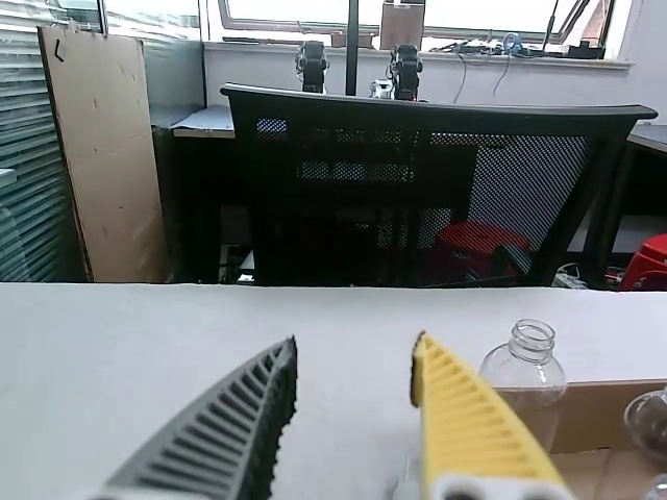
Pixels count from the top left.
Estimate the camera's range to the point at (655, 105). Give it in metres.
2.03 m
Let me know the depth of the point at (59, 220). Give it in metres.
1.01 m
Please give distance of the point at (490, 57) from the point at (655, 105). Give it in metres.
0.77 m
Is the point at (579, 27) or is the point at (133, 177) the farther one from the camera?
the point at (579, 27)
